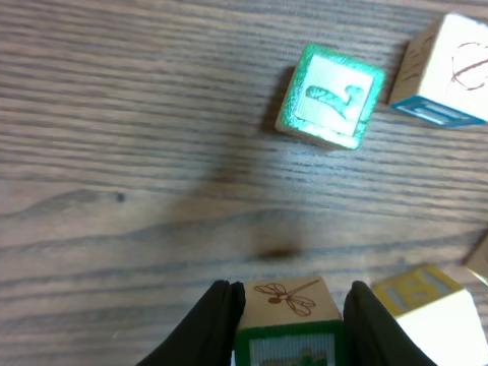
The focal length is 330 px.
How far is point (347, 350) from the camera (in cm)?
8.2
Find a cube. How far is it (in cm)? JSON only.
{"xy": [458, 64], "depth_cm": 11.5}
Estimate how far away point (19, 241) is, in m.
0.14
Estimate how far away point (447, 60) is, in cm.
11.5
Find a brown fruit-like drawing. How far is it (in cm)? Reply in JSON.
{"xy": [299, 303], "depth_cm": 9.4}
